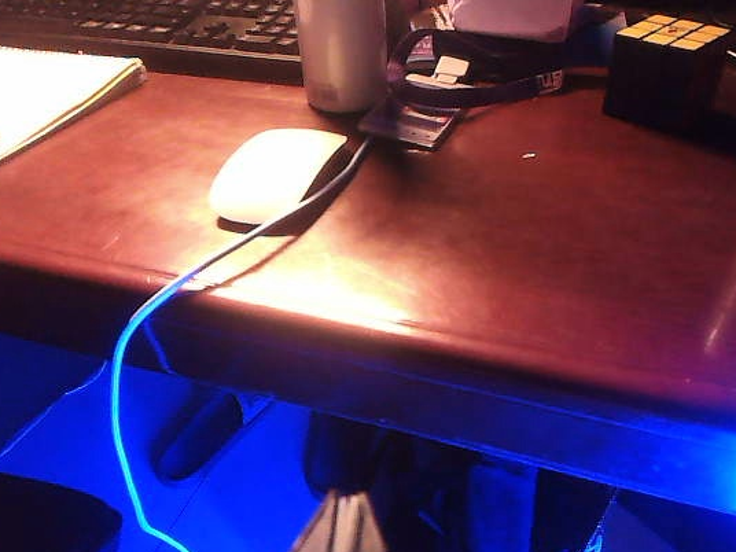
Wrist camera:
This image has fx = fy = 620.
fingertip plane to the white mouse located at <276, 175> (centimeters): 28.5
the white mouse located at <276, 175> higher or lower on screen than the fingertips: higher
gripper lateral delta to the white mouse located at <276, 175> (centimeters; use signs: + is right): -7.3
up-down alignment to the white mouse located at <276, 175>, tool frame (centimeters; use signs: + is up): -6.0
